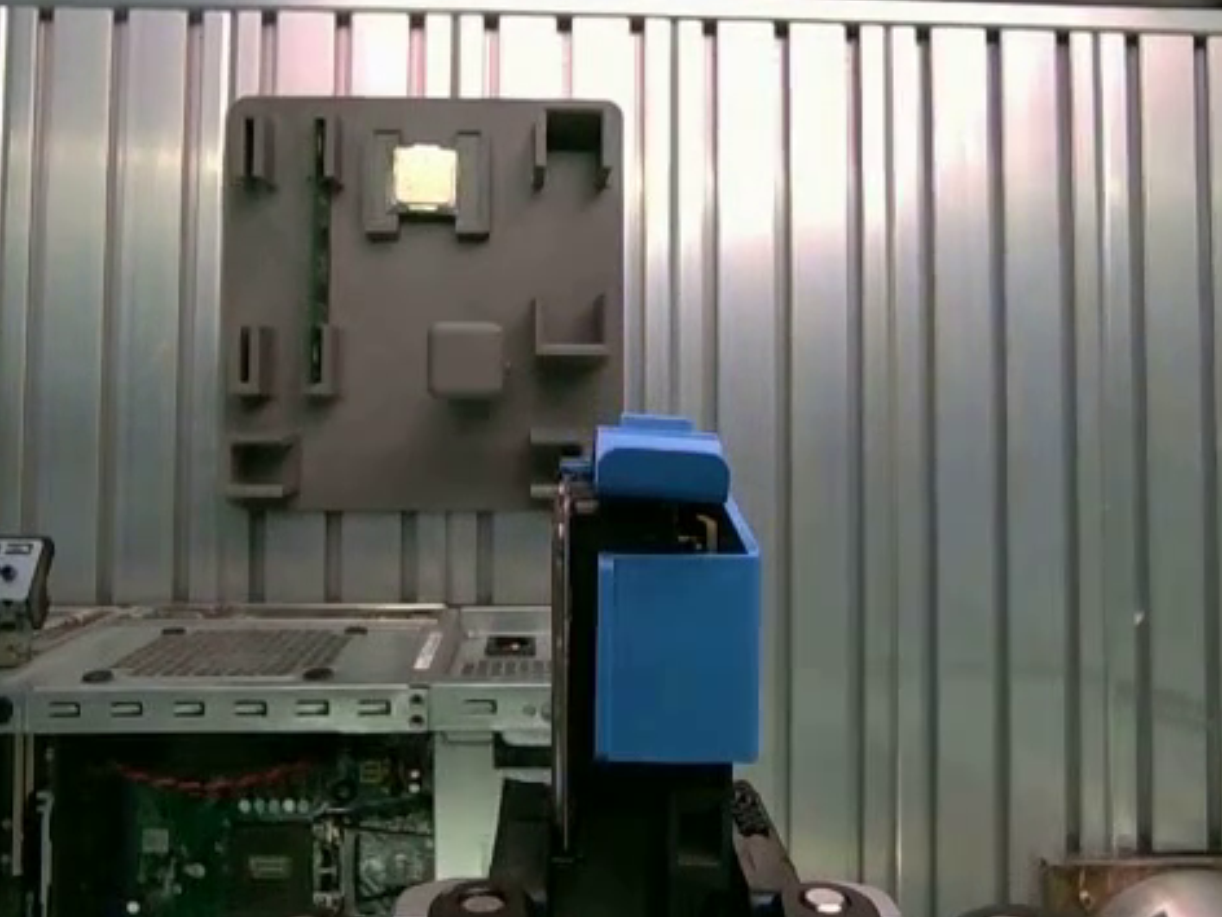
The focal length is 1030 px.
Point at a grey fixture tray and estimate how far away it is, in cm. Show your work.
Position in the image: (423, 301)
Edge pixels: (420, 99), (420, 509)
Size in the image = 509 - 99 = 410 px
Physical size: about 21.4 cm
Distance = focal length * physical size / size in the image = 1030 * 21.4 / 410 = 53.8 cm
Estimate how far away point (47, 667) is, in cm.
39.2
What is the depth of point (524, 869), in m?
0.122
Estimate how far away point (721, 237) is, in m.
0.553
